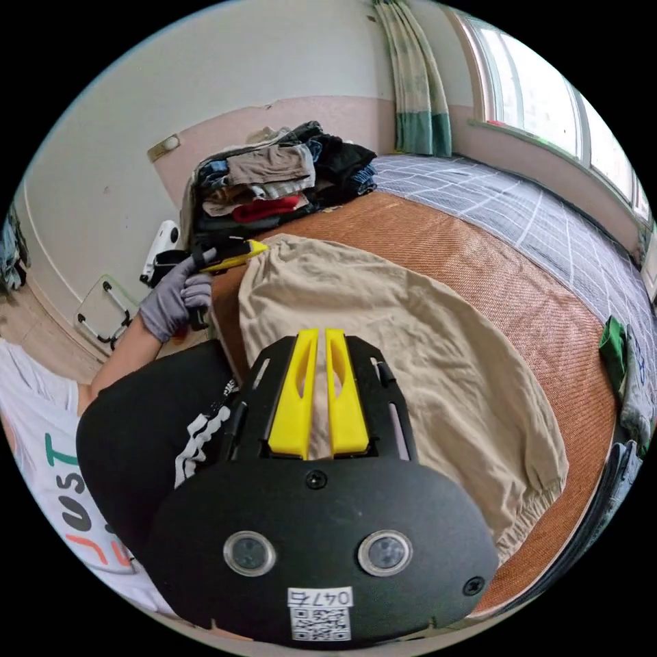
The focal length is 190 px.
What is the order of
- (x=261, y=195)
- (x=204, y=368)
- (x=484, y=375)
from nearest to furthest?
(x=484, y=375), (x=204, y=368), (x=261, y=195)

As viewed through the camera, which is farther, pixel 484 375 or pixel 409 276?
pixel 409 276

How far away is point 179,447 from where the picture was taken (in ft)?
0.406

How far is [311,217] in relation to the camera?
49.5cm

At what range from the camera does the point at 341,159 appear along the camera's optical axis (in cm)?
41.6

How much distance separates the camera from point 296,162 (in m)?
0.354

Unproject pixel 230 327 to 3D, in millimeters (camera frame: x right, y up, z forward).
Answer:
(-177, 11, 316)

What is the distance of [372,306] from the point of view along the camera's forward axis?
0.262 meters

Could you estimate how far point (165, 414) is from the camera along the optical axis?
135 mm

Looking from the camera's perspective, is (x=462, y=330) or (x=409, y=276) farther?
(x=409, y=276)

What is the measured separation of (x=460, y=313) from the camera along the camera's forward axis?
214 millimetres

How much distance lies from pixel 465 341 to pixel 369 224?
14.22 inches

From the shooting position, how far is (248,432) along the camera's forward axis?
61 millimetres

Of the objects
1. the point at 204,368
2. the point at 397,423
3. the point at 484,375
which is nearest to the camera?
the point at 397,423

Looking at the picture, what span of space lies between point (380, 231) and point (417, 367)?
336 millimetres

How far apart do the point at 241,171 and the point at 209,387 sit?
44.2 centimetres

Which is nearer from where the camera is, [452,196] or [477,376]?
[477,376]

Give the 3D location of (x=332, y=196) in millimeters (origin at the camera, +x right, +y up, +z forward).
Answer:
(9, 430, 518)

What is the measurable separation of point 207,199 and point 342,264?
0.404 m

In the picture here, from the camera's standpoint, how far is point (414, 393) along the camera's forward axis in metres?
0.191

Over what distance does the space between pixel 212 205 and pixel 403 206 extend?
51.6cm

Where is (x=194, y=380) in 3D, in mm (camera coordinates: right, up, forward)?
(-165, -58, 197)

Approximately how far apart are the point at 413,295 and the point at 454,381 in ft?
0.414
